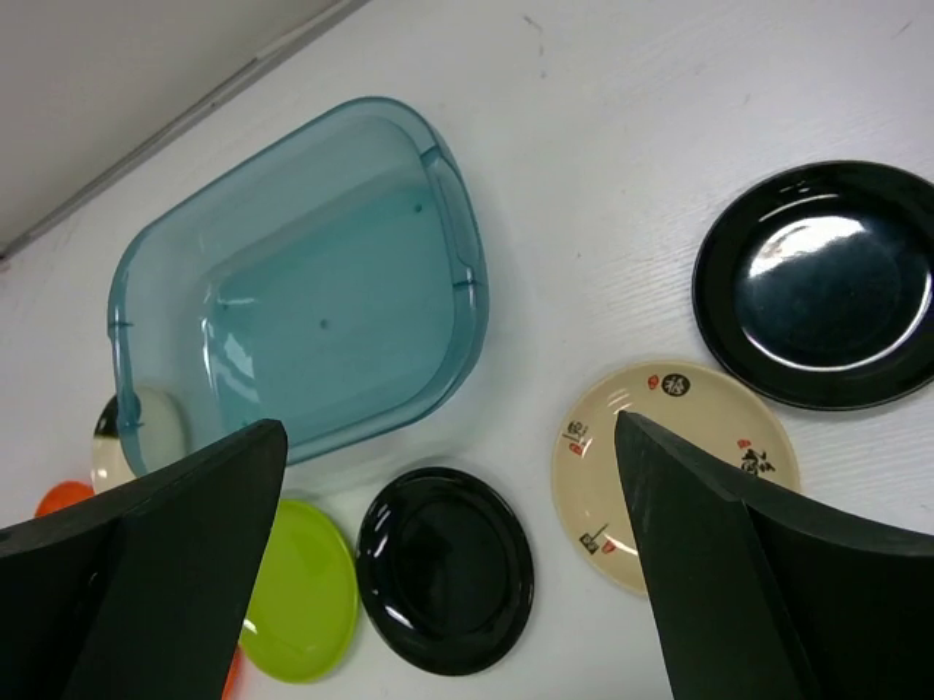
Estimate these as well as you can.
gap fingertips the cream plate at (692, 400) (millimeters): 271
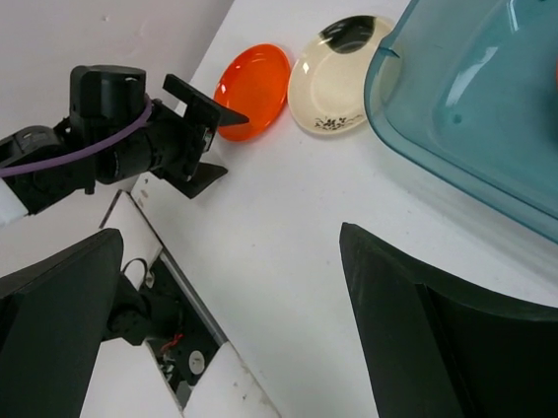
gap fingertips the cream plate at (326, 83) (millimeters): 385
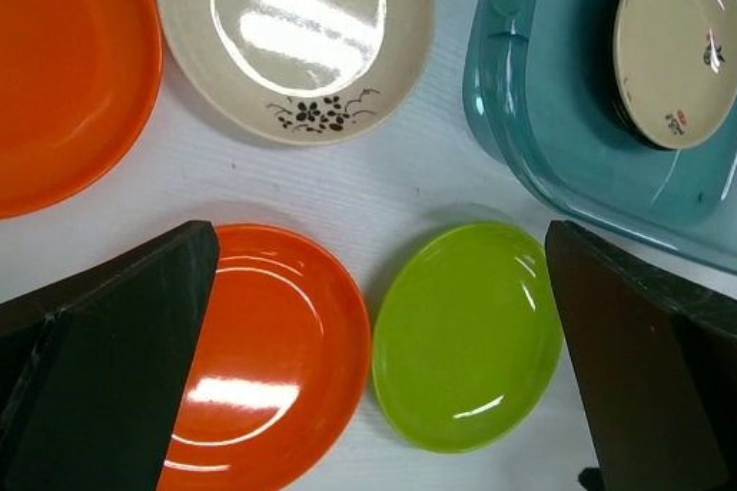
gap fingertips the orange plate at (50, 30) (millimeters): 195
